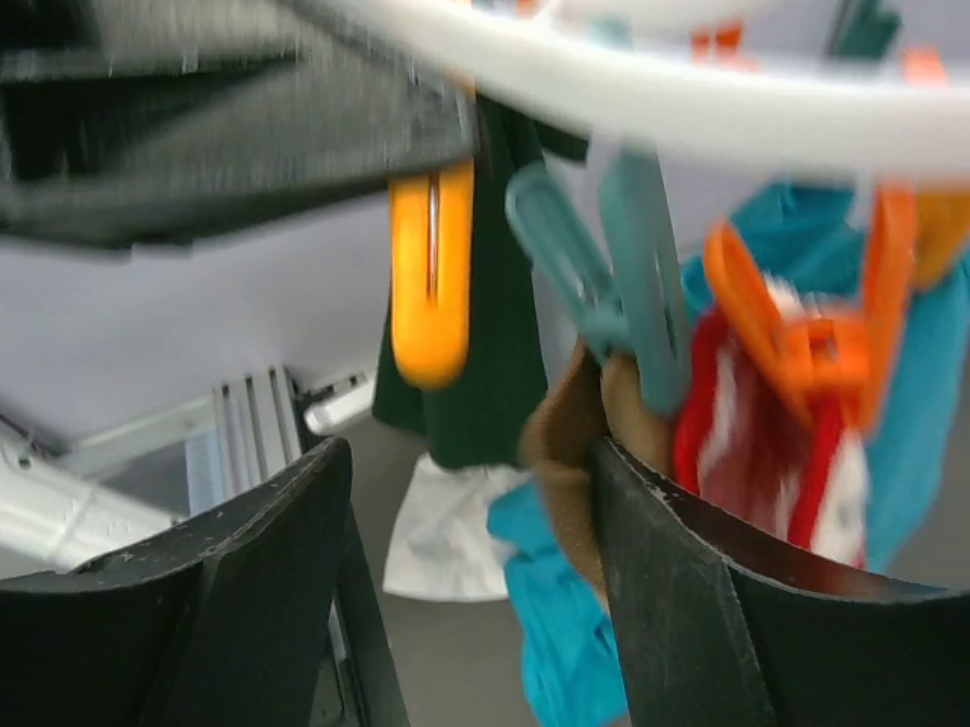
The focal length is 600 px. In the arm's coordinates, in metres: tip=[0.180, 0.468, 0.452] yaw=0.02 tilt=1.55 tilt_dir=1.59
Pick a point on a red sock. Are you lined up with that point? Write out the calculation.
Red sock: at (750, 439)
Where the gripper would land if lowered straight down: (470, 449)
Offset right in the image ≈ 0.062 m
Offset up in the image ≈ -0.010 m
Image right, in the arm's axes = (cos(yaw), sin(yaw)) = (cos(0.02), sin(0.02)) = (1.000, 0.020)
Image up, in the arm's axes = (-sin(yaw), cos(yaw)) = (-0.020, 1.000)
Move = offset right · image right + offset up · image up = 0.062 · (1.000, 0.020) + (-0.010) · (-0.020, 1.000) = (0.062, -0.009) m
Target = tip + move = (0.180, 0.468) + (0.062, -0.009) = (0.242, 0.459) m
Length of the move = √(0.062² + (-0.009)²) = 0.063 m
Lined up (within 0.02 m)? 0.063 ≥ 0.02, so no
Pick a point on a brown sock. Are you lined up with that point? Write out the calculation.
Brown sock: at (564, 439)
Where the gripper would land if lowered straight down: (470, 449)
Offset right in the image ≈ 0.023 m
Offset up in the image ≈ -0.004 m
Image right, in the arm's axes = (cos(yaw), sin(yaw)) = (cos(0.02), sin(0.02)) = (1.000, 0.020)
Image up, in the arm's axes = (-sin(yaw), cos(yaw)) = (-0.020, 1.000)
Move = offset right · image right + offset up · image up = 0.023 · (1.000, 0.020) + (-0.004) · (-0.020, 1.000) = (0.023, -0.004) m
Target = tip + move = (0.180, 0.468) + (0.023, -0.004) = (0.203, 0.464) m
Length of the move = √(0.023² + (-0.004)²) = 0.023 m
Lined up (within 0.02 m)? 0.023 ≥ 0.02, so no
